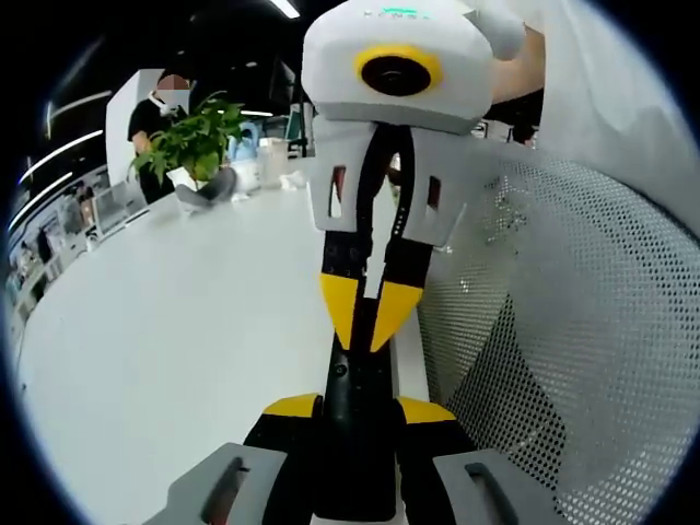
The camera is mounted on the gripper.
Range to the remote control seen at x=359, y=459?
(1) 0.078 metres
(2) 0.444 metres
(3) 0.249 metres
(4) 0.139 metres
(1) 0.078 metres
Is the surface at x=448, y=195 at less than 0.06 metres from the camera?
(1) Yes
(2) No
(2) No
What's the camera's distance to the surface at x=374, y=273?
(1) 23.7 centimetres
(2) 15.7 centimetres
(1) 23.7 centimetres
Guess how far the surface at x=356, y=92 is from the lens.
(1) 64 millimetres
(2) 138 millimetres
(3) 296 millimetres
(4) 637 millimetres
(1) 64 millimetres
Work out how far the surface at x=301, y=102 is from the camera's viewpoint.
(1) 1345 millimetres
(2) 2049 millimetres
(1) 1345 millimetres
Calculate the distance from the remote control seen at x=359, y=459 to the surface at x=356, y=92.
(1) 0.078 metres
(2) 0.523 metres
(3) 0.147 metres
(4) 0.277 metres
(3) 0.147 metres
